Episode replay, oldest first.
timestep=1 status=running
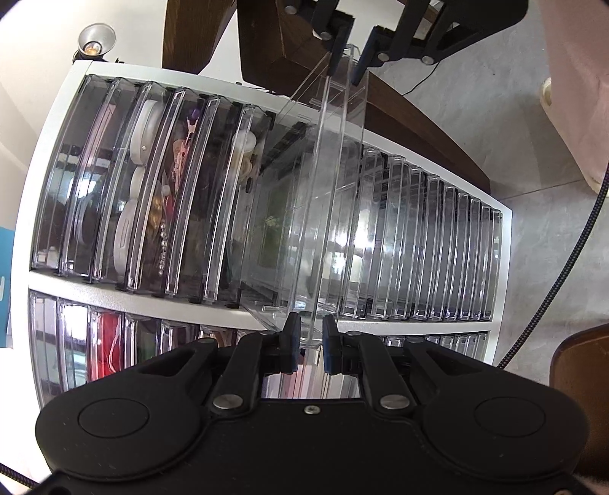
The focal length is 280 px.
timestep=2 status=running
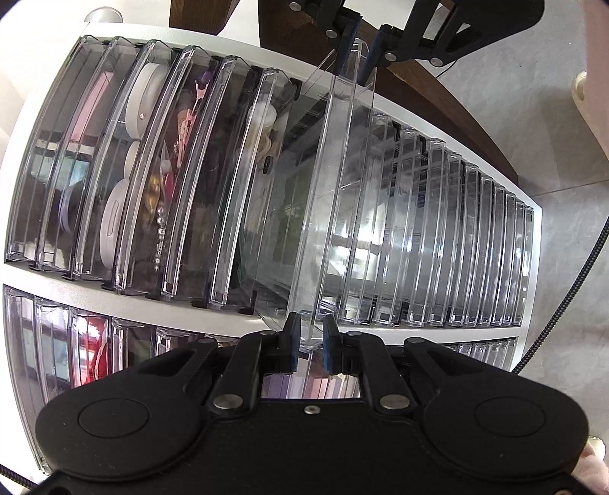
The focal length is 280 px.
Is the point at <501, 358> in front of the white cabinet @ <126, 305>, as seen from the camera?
no
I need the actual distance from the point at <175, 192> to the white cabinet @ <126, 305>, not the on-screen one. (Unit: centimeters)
10.5
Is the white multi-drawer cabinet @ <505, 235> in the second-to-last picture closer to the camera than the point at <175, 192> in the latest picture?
no
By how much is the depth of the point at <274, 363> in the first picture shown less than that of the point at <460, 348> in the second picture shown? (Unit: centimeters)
26.9
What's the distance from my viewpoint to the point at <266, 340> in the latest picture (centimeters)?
10.1
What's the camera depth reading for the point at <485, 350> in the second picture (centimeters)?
39.4
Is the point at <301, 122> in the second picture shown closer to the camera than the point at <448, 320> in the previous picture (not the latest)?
yes
